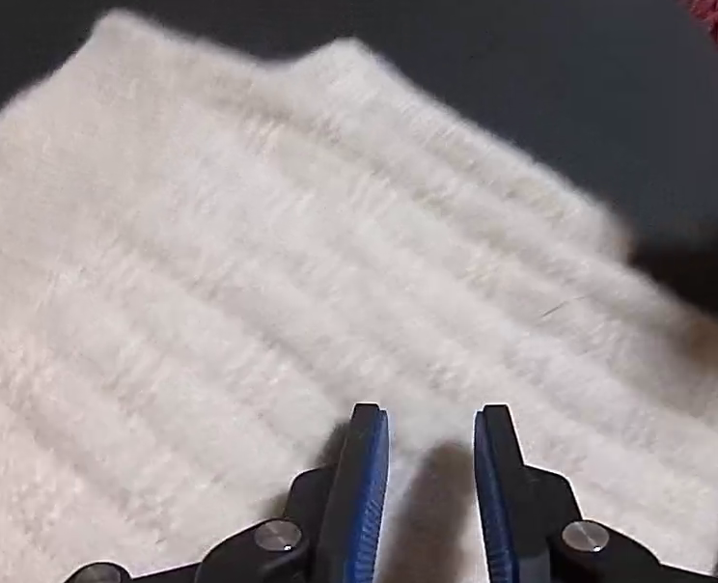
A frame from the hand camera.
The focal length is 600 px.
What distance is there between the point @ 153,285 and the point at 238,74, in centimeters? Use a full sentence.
The Euclidean distance from the point @ 153,285 to the point at 238,74 measures 7.7 cm.
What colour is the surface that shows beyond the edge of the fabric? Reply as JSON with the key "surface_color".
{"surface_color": "dark grey"}
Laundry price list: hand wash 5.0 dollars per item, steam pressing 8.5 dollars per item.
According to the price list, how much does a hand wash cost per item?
5.0 dollars
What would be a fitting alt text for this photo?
An open two-fingered gripper hovers over a soft, pale ribbed fabric.
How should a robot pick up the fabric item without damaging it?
Pinch a raised fold gently and lift slowly so the fibres don't snag or stretch.
